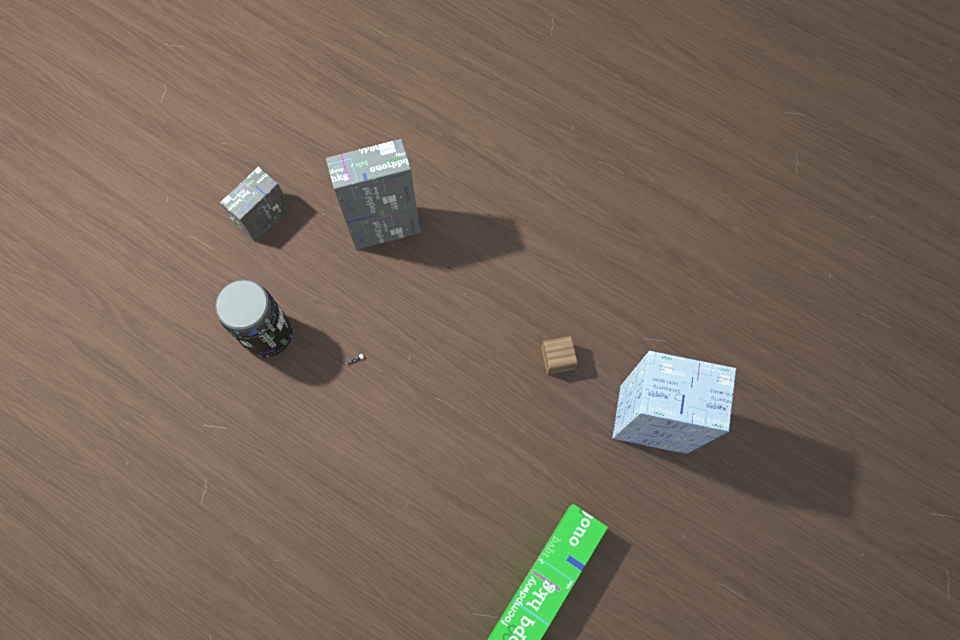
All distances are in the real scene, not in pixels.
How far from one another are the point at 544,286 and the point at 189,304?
1.476 feet

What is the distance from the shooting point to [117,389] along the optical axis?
970 millimetres

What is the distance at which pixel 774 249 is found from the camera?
103.3 cm

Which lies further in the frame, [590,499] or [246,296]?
[590,499]

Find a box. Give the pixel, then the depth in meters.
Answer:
[375, 193], 0.898 meters

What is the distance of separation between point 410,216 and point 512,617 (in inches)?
18.94

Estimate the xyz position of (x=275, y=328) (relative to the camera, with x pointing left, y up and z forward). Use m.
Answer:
(0.236, -0.010, 0.917)

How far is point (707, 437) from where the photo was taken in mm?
842

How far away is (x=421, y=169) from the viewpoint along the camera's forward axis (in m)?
1.062

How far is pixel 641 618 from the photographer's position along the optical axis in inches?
35.34

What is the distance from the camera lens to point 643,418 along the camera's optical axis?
0.819 metres

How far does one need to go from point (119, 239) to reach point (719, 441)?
799 millimetres

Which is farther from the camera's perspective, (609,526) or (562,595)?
(609,526)

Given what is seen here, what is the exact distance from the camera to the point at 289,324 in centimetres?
97.4

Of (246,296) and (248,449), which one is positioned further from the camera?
(248,449)

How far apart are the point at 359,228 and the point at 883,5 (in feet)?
2.709

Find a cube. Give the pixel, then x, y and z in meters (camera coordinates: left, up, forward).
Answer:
(559, 355), at (-0.095, -0.043, 0.952)

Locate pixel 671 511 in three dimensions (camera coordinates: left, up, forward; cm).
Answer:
(-22.5, -22.5, 93.3)

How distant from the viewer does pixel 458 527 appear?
36.43 inches
